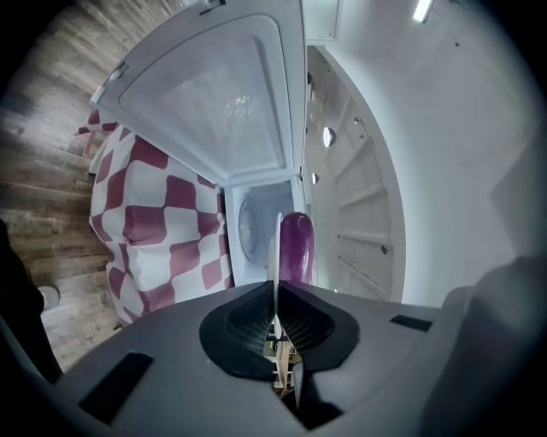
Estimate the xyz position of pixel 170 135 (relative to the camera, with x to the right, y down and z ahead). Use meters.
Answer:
(-0.166, -0.132, 0.153)

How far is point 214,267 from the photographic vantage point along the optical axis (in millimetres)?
313

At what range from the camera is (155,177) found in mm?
172

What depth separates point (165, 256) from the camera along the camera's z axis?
0.178m

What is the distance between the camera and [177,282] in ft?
0.626

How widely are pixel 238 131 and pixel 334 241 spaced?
609.5 centimetres

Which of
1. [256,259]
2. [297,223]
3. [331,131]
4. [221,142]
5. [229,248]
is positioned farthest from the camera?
[331,131]

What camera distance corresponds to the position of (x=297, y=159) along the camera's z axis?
275 mm

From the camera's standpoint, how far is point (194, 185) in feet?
0.905

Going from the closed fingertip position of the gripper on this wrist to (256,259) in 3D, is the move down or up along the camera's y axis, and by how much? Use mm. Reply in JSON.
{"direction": "down", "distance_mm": 109}

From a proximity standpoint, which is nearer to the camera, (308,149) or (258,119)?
(258,119)

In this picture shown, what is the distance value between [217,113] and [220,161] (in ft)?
0.422

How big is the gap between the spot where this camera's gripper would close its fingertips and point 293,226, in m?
0.055

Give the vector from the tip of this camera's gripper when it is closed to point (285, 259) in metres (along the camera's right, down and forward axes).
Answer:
(0.005, -0.005, 0.031)

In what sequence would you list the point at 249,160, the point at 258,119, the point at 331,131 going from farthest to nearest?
the point at 331,131
the point at 249,160
the point at 258,119

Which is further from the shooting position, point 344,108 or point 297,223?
point 344,108

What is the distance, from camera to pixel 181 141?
0.173m

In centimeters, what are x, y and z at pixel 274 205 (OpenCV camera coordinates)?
(0.4, -5.8, 61.7)

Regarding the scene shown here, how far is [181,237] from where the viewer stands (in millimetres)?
222

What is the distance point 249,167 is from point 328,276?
6.516 m

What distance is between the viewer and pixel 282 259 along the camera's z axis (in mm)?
142

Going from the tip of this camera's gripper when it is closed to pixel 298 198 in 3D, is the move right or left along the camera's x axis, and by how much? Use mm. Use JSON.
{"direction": "right", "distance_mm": 62}

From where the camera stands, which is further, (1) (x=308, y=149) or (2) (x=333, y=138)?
(1) (x=308, y=149)

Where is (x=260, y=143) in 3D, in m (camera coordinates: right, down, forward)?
(-0.026, -0.138, 0.222)

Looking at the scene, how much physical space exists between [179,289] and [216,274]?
13.0cm

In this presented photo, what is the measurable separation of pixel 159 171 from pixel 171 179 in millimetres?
30

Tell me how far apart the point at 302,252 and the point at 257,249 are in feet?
1.416
